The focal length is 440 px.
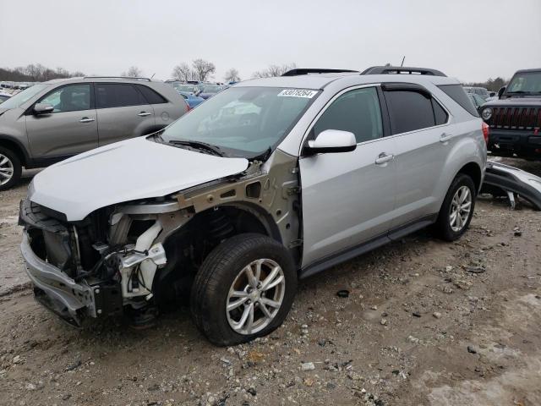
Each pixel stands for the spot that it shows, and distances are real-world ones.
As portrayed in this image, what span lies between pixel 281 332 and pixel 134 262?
4.05 ft

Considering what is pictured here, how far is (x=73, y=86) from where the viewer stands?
7.60 meters

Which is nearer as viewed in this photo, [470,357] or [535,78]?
[470,357]

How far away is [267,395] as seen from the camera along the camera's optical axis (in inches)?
100

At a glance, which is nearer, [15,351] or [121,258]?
[121,258]

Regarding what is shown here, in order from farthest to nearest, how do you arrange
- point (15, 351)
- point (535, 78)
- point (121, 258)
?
point (535, 78), point (15, 351), point (121, 258)

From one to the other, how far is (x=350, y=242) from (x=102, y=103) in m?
5.93

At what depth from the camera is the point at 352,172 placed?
3.39 m

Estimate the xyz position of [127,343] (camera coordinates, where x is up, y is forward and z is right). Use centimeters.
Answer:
(-96, 302, -97)

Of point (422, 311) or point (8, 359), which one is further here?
point (422, 311)

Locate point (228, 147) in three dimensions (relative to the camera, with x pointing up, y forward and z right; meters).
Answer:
(0.41, 3.26, -0.31)

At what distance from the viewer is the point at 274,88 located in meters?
3.79

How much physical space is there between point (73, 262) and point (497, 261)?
3900 millimetres

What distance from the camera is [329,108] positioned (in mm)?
3387

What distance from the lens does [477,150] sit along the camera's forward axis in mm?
4781

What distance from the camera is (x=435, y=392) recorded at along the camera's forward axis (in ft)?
8.43

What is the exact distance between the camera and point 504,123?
841 cm

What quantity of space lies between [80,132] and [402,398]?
675 cm

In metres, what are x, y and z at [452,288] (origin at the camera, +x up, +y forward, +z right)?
(-0.75, 3.88, 1.59)

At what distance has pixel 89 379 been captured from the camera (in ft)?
8.74

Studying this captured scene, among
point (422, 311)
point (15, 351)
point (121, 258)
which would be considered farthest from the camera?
point (422, 311)

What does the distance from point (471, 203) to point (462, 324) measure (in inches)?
81.8

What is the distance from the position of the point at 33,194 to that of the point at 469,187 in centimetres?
423
